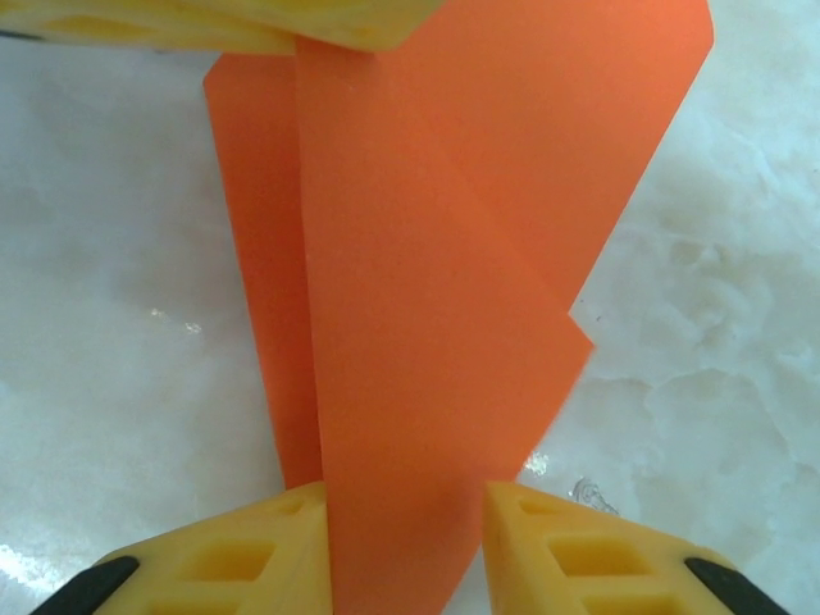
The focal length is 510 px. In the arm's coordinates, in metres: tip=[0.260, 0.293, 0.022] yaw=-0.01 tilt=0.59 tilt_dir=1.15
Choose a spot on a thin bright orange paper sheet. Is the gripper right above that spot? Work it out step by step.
Thin bright orange paper sheet: pixel (474, 159)
Going straight down, the gripper lands at: (410, 499)
Gap right in the image ≈ 0.017 m
Gap up in the image ≈ 0.071 m
Image right, in the arm's axes = (cos(yaw), sin(yaw)) = (cos(-0.01), sin(-0.01)) = (1.000, -0.010)
Image up, in the arm's axes = (-sin(yaw), cos(yaw)) = (0.010, 1.000)
Move = gap right × image right + gap up × image up = 0.017 × (1.000, -0.010) + 0.071 × (0.010, 1.000) = (0.018, 0.071) m
Goal = tip + move = (0.260, 0.293) + (0.018, 0.071) = (0.278, 0.364) m
Length of the move = √(0.018² + 0.071²) = 0.073 m
Lined up (within 0.02 m)? 0.073 ≥ 0.02, so no
